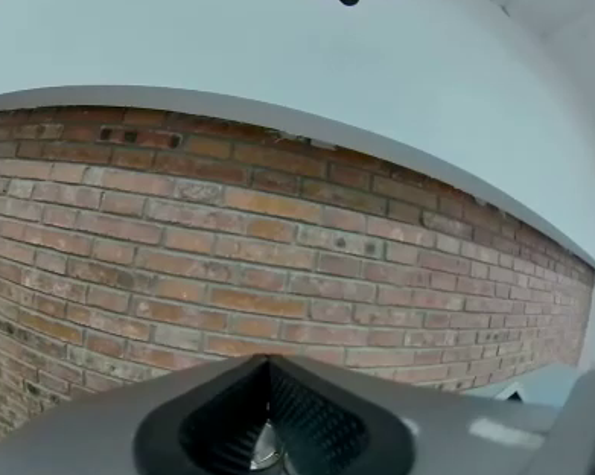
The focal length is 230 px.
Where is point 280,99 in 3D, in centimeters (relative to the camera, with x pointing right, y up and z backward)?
(-2.5, 24.9, -38.0)

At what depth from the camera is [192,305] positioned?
45.5cm

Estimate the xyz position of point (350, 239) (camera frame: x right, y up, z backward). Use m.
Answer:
(0.129, -0.005, -0.552)

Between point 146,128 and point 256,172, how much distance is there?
0.286m

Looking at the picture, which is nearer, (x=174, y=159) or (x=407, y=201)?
(x=174, y=159)

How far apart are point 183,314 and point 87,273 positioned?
0.824 feet

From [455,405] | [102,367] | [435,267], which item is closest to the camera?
[455,405]

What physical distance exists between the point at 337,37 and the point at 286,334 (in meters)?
0.676

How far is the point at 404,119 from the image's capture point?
44.0cm

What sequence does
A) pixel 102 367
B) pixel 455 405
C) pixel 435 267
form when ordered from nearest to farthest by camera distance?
1. pixel 455 405
2. pixel 102 367
3. pixel 435 267

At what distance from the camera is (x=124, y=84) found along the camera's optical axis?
312mm

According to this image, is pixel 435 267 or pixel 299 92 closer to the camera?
pixel 299 92

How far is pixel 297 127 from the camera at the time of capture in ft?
1.488

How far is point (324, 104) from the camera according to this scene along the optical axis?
0.400 m

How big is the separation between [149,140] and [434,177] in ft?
2.330

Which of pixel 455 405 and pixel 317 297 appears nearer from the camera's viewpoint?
pixel 455 405

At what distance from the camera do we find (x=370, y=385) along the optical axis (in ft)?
0.230

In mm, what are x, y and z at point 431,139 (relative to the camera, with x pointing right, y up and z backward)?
(296, 214, -456)

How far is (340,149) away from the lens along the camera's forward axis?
0.554 meters

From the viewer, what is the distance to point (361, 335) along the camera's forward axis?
0.548 m

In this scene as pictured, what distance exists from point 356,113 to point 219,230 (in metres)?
0.369

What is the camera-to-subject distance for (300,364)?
0.092 m

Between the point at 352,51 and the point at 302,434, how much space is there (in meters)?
0.604
